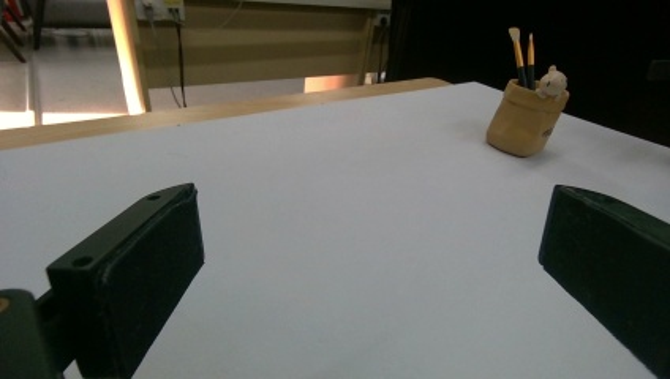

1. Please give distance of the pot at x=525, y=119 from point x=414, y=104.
18.0cm
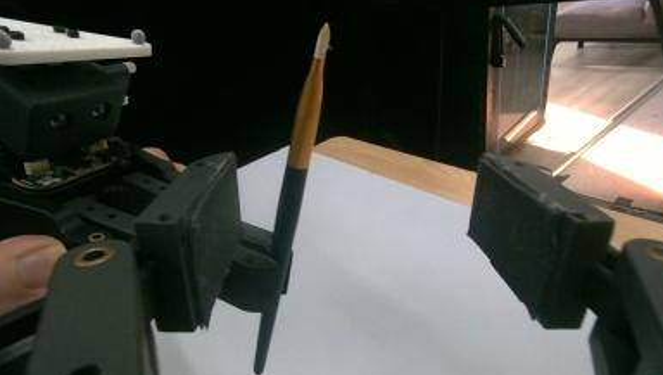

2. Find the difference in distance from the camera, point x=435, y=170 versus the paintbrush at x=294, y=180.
41.3cm
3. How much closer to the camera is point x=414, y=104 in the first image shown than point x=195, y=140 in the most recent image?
60.8cm
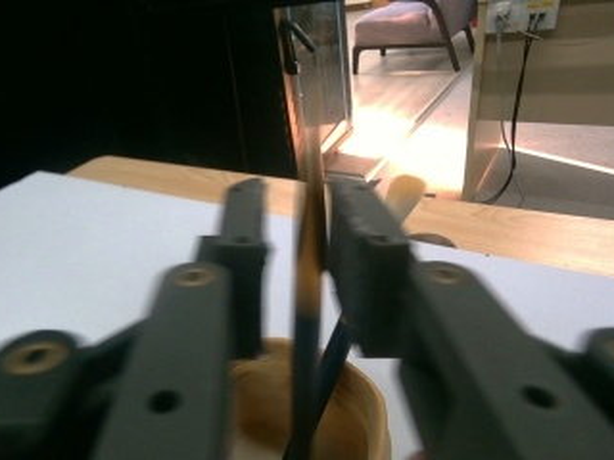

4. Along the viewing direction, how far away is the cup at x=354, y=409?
15.4cm
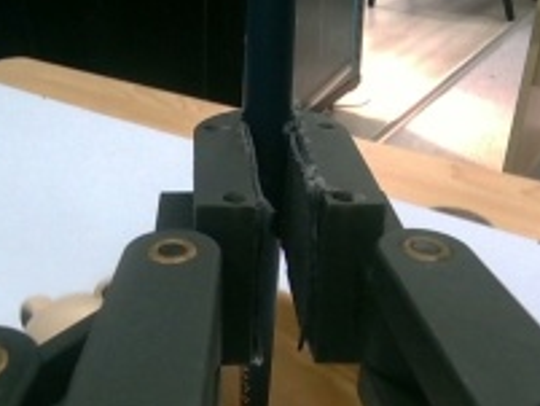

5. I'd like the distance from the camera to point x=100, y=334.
6.0cm
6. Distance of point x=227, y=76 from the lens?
154.0cm
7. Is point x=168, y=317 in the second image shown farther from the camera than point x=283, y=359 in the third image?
no
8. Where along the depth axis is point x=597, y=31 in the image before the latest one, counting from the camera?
112.0cm
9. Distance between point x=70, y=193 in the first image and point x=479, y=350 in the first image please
29.6cm
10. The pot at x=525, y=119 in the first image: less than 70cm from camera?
yes
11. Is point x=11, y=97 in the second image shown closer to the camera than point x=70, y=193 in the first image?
yes
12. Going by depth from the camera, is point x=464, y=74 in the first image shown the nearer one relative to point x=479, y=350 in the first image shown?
no
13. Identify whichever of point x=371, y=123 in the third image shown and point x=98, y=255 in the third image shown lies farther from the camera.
point x=371, y=123 in the third image shown
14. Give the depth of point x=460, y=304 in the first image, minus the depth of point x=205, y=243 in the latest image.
13.3cm
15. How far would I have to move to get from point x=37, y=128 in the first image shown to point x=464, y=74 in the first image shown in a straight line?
131.4cm
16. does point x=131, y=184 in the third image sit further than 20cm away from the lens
yes
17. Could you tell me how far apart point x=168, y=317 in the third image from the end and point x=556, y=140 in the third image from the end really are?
216.7cm
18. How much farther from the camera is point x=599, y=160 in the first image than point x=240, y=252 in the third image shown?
34.9cm
